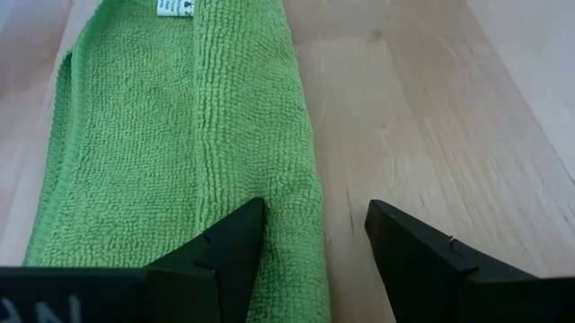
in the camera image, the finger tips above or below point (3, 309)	above
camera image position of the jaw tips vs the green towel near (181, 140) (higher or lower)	lower
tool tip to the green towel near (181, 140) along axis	2.4cm
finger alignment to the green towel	left 5.7cm / up 2.2cm
